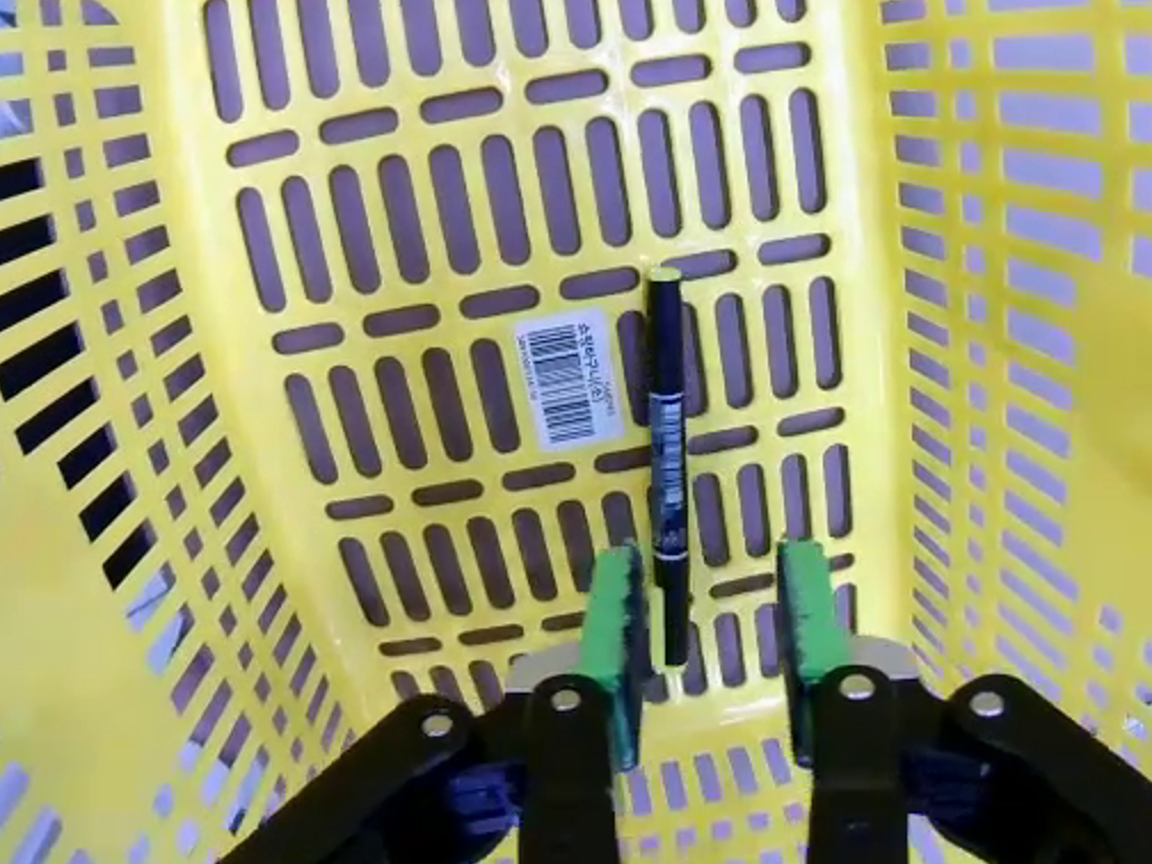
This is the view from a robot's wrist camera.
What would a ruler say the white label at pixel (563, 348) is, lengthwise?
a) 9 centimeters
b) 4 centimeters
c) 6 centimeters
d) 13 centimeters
b
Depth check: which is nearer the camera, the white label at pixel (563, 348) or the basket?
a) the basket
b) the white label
a
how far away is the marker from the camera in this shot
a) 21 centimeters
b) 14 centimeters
a
